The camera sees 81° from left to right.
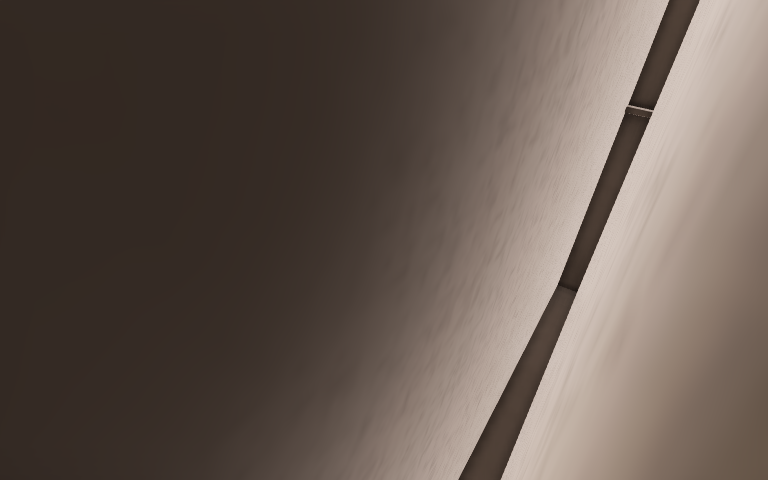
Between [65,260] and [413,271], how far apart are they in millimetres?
254

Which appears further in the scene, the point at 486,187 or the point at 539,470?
the point at 486,187

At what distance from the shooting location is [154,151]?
0.122m

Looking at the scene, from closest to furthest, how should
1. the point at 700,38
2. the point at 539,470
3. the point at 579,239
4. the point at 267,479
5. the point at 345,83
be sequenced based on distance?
the point at 539,470 → the point at 345,83 → the point at 267,479 → the point at 700,38 → the point at 579,239

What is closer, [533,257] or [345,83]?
[345,83]

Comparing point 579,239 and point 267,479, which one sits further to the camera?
point 579,239

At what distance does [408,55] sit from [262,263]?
12.4 centimetres

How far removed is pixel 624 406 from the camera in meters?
0.062

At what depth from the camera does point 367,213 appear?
0.243 m

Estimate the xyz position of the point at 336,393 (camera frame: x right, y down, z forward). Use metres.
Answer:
(-0.032, 0.102, 0.298)

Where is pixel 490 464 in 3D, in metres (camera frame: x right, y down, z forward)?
(0.378, 0.798, 1.587)

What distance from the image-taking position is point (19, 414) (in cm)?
11.6

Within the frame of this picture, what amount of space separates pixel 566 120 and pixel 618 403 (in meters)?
0.744

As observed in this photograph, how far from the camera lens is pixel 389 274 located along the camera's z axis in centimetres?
30.3

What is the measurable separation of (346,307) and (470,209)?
20.0 centimetres

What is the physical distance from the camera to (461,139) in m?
0.330

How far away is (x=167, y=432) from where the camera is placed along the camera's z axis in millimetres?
167

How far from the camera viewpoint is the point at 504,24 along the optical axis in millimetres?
321

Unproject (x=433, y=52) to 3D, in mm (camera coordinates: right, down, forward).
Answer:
(27, -102, 242)

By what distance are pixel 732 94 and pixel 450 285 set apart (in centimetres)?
38.5

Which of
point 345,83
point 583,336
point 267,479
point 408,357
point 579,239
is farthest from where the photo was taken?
point 579,239

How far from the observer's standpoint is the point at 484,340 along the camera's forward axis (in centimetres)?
83.0

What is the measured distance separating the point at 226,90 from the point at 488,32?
0.223m
